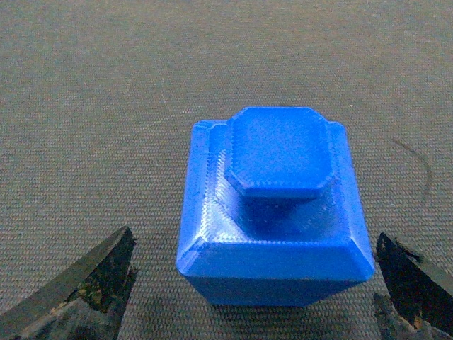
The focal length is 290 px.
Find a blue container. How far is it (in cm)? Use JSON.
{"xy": [274, 235], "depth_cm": 6.5}
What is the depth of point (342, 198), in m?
0.071
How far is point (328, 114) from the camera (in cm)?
18.1
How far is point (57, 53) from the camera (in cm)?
21.7
